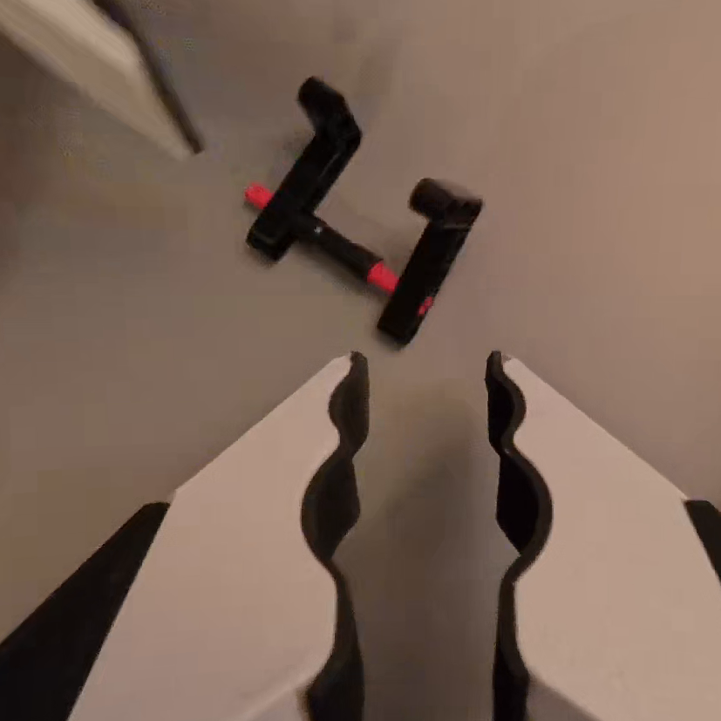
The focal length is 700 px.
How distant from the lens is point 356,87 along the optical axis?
191 mm

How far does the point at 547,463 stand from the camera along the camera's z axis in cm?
9.7

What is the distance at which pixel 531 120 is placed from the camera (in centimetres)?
18.0

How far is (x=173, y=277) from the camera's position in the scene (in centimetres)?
19.4

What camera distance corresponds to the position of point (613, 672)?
2.59 inches

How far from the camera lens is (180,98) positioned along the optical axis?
0.201 m

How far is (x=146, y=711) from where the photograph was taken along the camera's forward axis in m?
0.066
